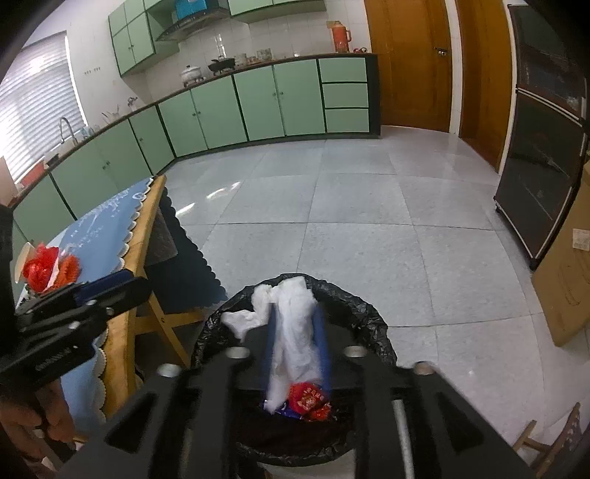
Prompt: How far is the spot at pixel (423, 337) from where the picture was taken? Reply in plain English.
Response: Looks like 0.59 metres.

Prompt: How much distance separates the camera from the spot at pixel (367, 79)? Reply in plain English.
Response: Close to 1.33 metres.

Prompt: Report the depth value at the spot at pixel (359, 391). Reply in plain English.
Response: About 0.06 metres.

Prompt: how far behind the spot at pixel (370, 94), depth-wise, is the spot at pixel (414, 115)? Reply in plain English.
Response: Approximately 0.44 metres.

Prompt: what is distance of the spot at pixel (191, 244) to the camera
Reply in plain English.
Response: Looks like 0.65 metres.

